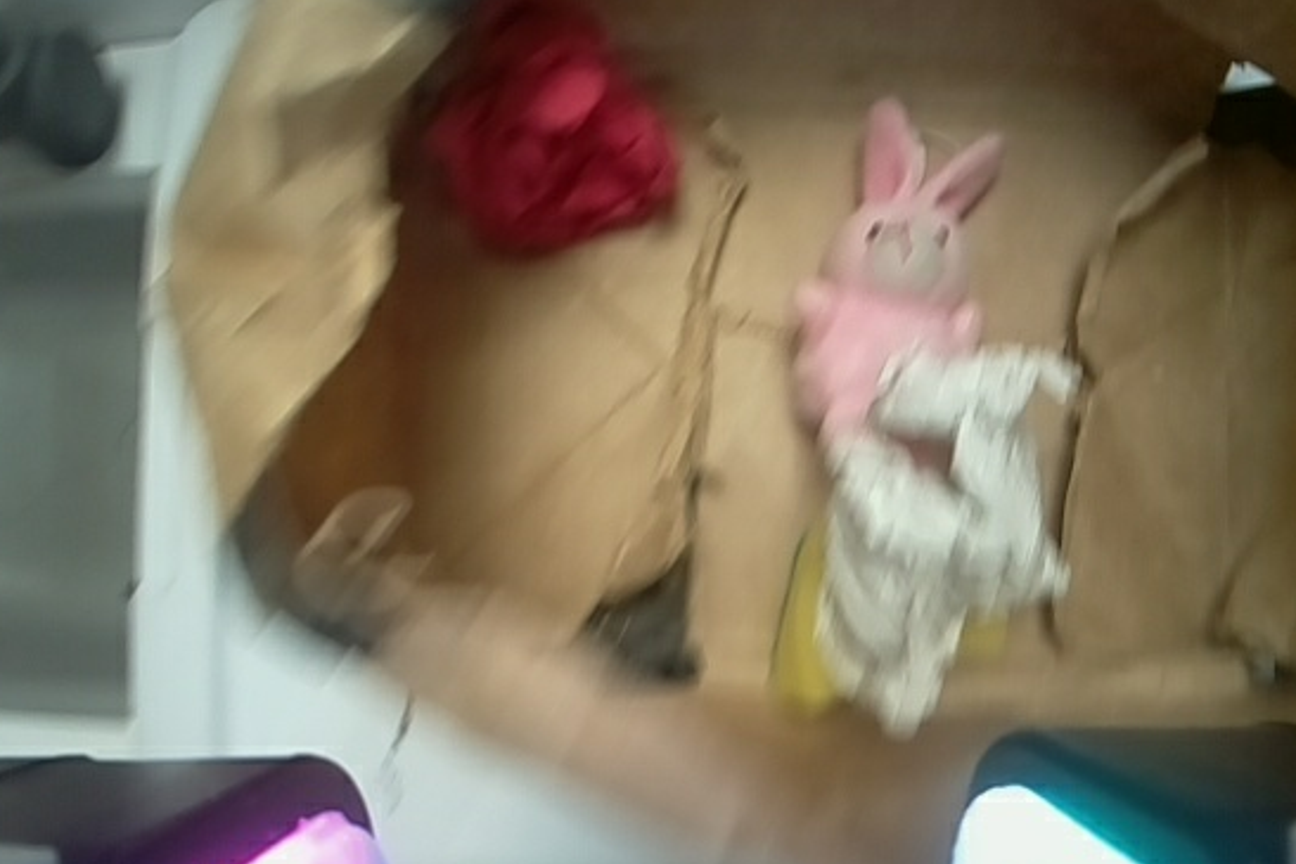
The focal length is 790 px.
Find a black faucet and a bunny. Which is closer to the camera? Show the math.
Black faucet: pixel (3, 81), depth ≈ 21.1 cm
Bunny: pixel (887, 299), depth ≈ 18.9 cm
Comparison: 18.9 < 21.1
Closer: bunny
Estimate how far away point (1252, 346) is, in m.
0.210
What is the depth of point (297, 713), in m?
0.229
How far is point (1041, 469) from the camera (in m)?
0.216
